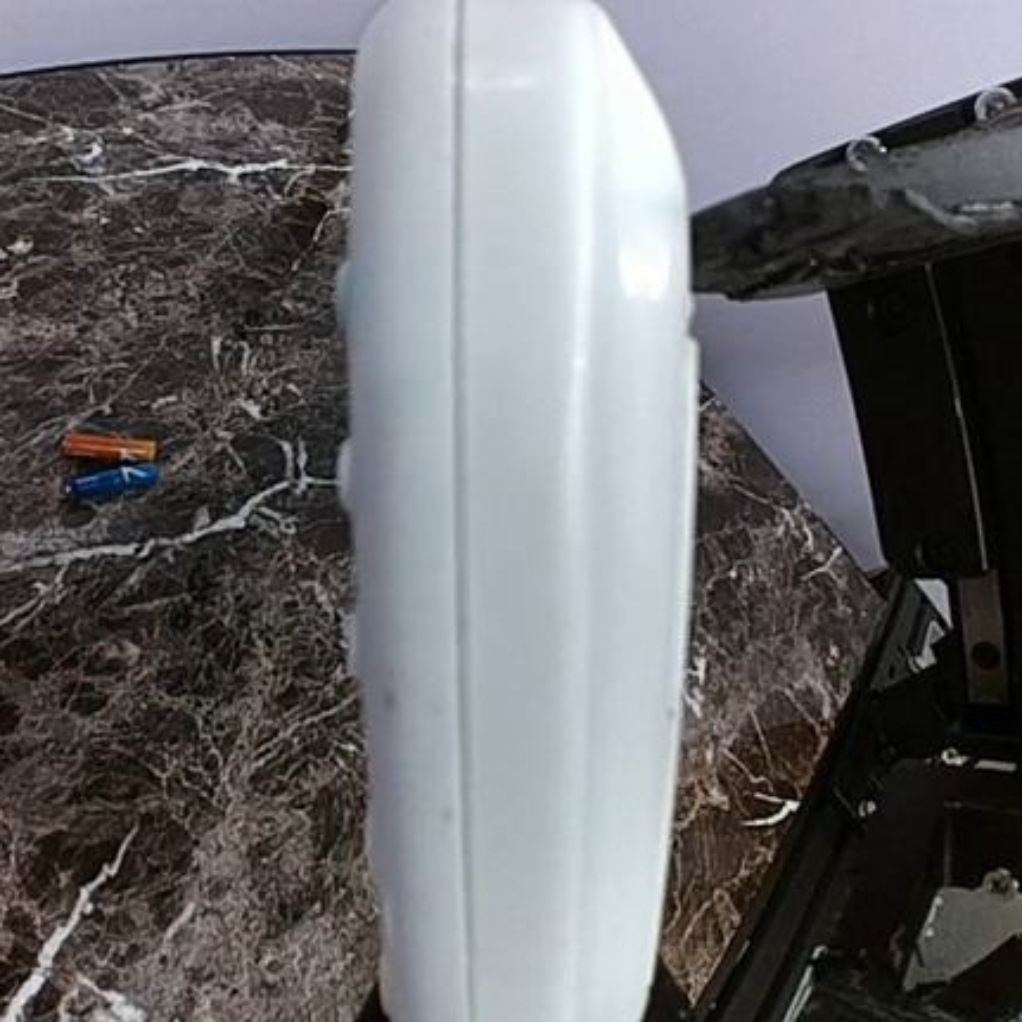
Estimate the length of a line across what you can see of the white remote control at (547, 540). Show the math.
Actual span: about 1.9 cm
Opposite edges: (357, 543), (691, 539)
Span in the image = sqrt((691 - 357)^2 + (543 - 539)^2) = 334 px
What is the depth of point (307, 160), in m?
0.544
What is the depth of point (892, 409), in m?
0.121
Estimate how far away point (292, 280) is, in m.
0.468
